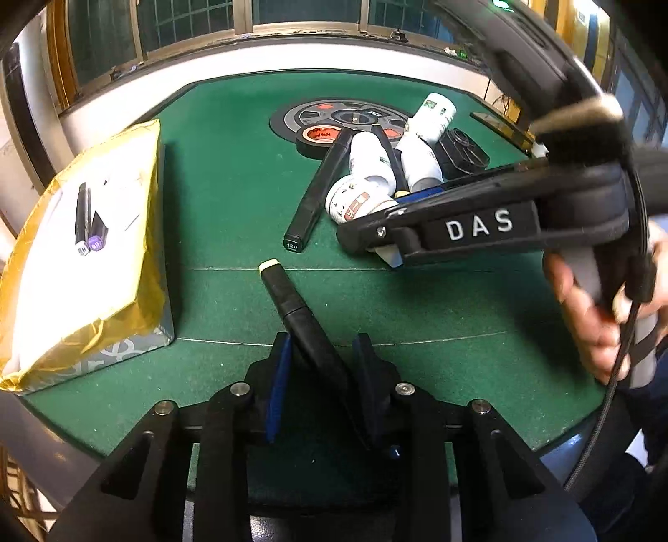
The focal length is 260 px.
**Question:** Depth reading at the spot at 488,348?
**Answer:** 12.6 centimeters.

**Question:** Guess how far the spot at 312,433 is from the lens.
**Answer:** 10.2 centimeters.

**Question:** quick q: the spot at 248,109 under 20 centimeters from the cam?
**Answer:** No.

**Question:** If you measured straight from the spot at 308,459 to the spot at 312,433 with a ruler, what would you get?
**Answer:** 1.3 centimeters.

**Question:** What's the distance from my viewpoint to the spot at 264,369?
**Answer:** 8.9 centimeters.

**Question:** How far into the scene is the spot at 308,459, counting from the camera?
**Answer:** 9.5 centimeters.

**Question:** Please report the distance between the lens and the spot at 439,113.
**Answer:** 19.6 centimeters.

